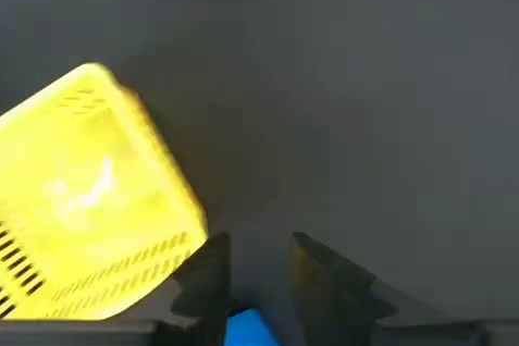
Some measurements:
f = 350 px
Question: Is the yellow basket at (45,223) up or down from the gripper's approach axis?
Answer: It's down in the gripper's frame.

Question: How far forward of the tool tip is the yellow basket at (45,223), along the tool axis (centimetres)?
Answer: 13.7 cm more.

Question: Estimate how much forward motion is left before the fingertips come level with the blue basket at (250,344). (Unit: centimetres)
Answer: About 7.7 cm along the axis.

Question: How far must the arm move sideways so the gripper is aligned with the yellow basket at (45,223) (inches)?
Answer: Should be 5.7 in to the left.

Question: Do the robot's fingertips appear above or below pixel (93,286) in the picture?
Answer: In the picture, the robot's fingertips are above pixel (93,286).

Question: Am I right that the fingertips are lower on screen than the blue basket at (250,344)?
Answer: No.

